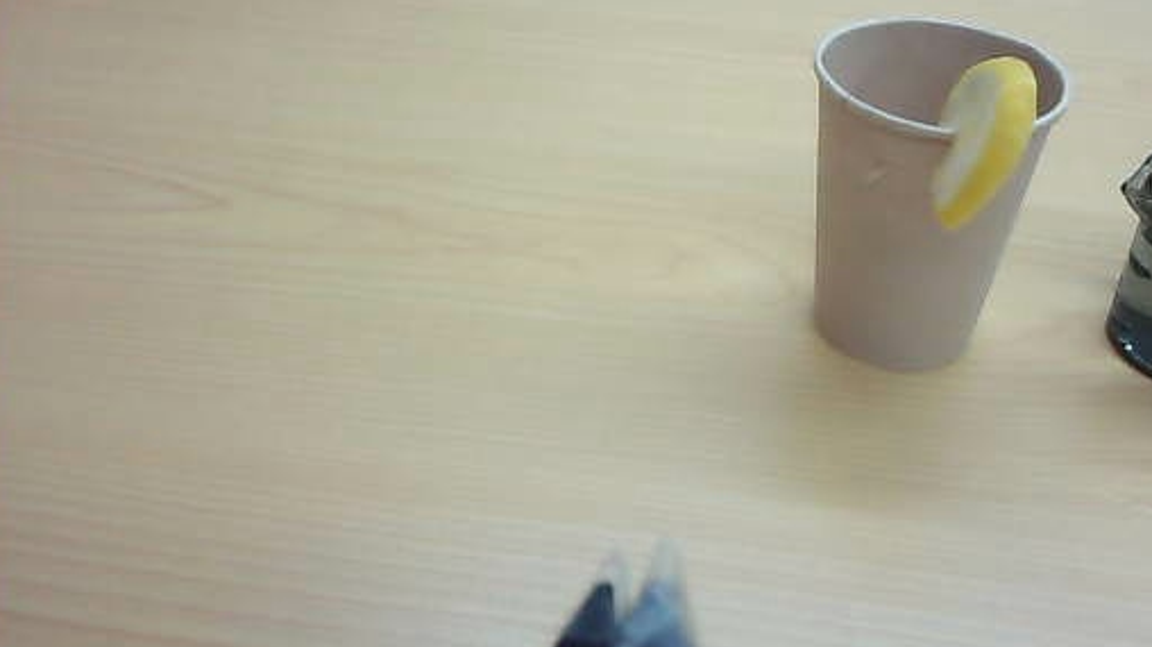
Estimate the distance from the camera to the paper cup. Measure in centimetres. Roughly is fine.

28 cm

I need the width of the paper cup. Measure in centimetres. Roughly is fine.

6 cm

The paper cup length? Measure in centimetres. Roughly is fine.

11 cm

